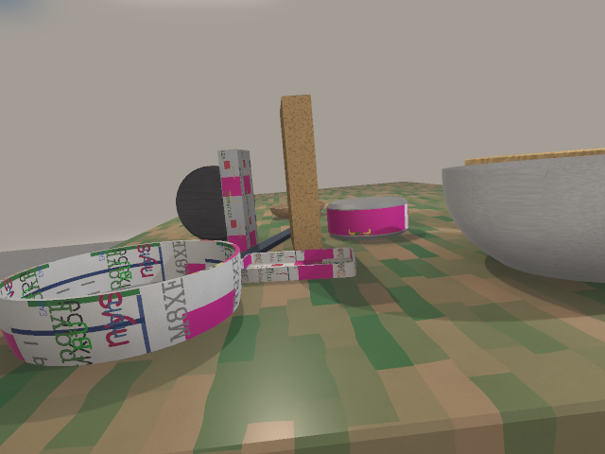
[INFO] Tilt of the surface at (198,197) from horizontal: 90°
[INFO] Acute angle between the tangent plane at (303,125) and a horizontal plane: 90°
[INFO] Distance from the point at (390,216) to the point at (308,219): 3.6 in
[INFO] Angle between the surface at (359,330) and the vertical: 90°
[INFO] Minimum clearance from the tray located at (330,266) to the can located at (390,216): 2.8 in
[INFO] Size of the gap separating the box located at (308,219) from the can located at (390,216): 0.6 in
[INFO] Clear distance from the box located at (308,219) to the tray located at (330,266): 0.8 in
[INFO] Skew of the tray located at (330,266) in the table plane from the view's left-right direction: 5°
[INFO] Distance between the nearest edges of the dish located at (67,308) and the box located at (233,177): 3.4 in
